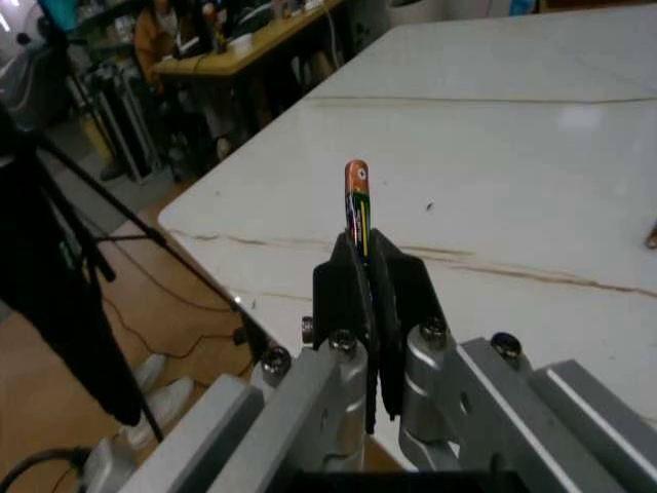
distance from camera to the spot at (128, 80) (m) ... 2.704
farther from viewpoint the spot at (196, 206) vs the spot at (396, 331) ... spot at (196, 206)
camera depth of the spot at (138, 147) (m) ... 3.047
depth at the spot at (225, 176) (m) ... 0.700
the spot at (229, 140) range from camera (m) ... 2.366
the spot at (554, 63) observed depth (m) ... 0.591
